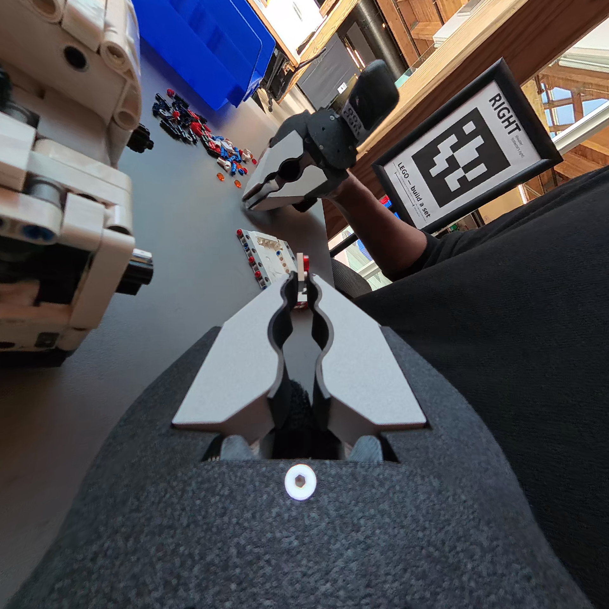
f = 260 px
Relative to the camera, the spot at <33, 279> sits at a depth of 79 millimetres.
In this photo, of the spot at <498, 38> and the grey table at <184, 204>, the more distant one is the spot at <498, 38>.
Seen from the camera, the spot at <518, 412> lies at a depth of 194 millimetres.
